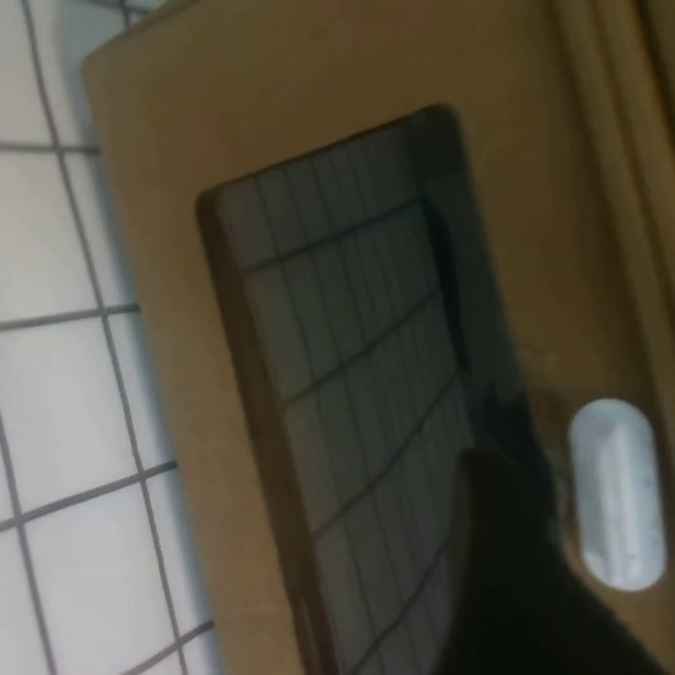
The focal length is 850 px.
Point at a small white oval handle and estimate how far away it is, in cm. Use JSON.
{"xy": [615, 487], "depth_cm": 17.0}
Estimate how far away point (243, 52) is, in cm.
20.8
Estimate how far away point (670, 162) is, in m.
0.16
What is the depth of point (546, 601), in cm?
7.7
